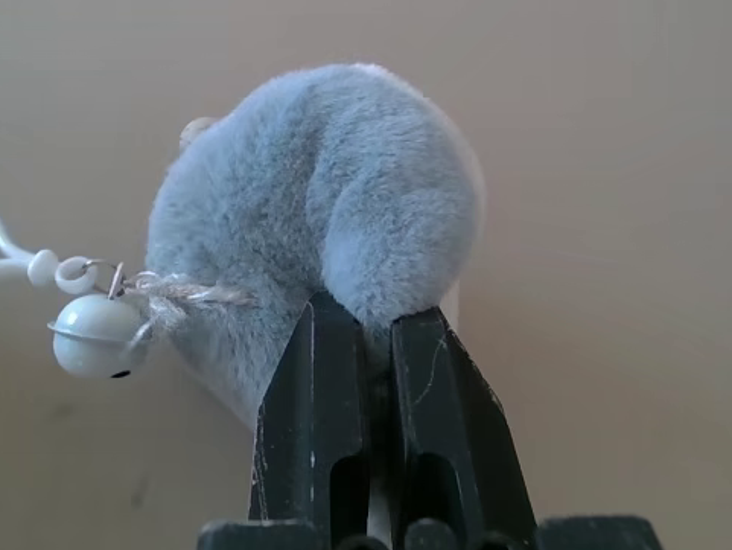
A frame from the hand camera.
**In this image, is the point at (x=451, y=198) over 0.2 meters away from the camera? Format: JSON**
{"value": false}

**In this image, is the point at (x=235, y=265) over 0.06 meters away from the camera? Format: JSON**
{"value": true}

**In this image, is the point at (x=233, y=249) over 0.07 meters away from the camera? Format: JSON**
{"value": true}

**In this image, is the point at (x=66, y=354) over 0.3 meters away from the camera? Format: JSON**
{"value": false}

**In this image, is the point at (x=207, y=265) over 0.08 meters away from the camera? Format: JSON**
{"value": true}

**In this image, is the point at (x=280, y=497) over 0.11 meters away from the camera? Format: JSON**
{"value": false}

